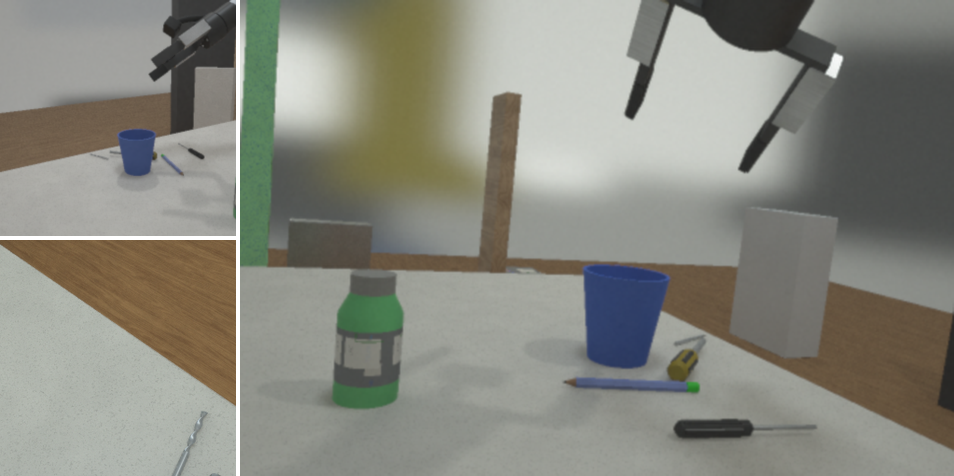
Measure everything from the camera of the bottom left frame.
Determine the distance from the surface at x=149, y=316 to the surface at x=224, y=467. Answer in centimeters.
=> 101.9 cm
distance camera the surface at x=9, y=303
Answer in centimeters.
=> 49.4 cm
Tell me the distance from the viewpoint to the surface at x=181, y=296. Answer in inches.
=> 53.0 in
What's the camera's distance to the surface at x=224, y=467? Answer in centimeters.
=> 32.2 cm
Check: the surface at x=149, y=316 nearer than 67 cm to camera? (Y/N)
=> N
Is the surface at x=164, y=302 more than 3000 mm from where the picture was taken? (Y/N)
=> N
